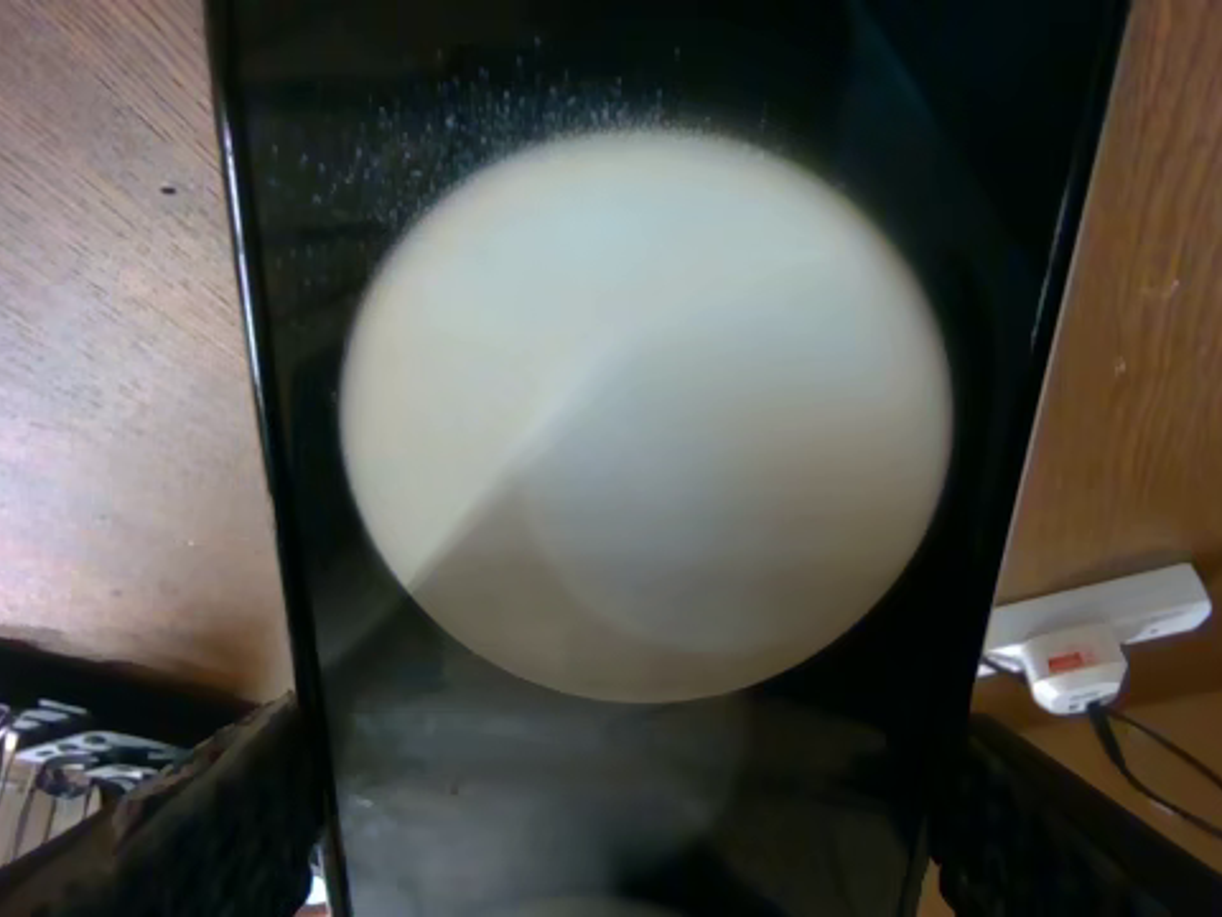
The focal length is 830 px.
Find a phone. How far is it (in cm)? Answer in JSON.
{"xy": [530, 798], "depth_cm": 9.4}
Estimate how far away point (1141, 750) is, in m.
0.765
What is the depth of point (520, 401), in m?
0.077
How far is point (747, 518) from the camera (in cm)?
8.1
